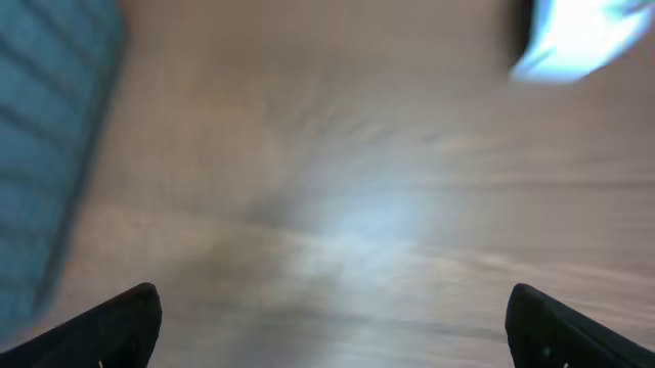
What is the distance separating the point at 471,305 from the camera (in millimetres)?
321

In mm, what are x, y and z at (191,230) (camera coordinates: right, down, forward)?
(-130, 44, 317)

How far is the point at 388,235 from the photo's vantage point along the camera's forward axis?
330mm

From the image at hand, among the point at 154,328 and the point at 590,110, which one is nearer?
the point at 154,328

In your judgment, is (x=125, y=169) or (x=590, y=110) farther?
(x=590, y=110)

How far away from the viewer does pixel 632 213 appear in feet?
1.156

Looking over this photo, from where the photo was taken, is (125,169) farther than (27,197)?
Yes

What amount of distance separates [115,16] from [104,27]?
2.1 cm

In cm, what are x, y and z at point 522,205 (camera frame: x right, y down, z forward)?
(20.3, 2.2, 34.5)

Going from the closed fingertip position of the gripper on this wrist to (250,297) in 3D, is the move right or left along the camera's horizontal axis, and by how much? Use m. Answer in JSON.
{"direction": "left", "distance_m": 0.072}

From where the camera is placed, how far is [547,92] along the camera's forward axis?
1.233ft

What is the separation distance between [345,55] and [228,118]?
0.144 m

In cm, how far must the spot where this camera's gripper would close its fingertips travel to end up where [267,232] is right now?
23.4

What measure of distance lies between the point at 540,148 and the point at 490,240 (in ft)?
0.395

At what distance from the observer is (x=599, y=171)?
0.360m

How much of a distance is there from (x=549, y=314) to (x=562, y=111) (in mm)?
382

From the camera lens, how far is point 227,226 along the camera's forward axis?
0.320m

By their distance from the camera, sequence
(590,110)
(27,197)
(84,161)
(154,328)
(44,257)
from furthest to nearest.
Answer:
1. (590,110)
2. (84,161)
3. (44,257)
4. (27,197)
5. (154,328)

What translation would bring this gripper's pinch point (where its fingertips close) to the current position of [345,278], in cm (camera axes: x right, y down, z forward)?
(1.7, 5.6, 22.3)

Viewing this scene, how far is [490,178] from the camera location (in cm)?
34.9

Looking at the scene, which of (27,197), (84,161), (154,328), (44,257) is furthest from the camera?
(84,161)

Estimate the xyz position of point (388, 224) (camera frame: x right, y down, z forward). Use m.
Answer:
(0.060, 0.040, 0.332)

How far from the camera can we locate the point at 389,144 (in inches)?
13.75

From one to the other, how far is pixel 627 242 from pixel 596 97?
16.5 cm

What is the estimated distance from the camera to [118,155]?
0.326m

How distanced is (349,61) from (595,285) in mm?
345

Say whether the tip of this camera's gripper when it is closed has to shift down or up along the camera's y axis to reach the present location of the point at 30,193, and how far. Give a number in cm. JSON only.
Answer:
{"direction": "up", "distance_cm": 2.7}
